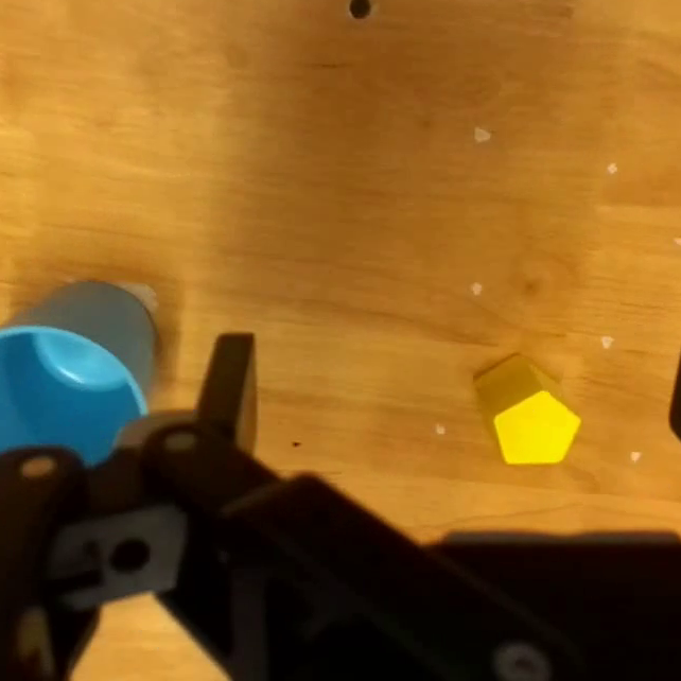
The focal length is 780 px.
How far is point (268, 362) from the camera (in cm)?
38.5
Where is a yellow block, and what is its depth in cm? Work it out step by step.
Location: (534, 419)
Edges: (502, 360), (554, 463)
Span in pixels = √((554 - 502)² + (463 - 360)²) = 115 px
Physical span ≈ 5.4 cm
Depth = focal length · physical span / span in pixels = 780 · 5.4 / 115 = 36.6 cm
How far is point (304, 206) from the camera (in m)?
0.360
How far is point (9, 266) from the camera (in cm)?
36.5
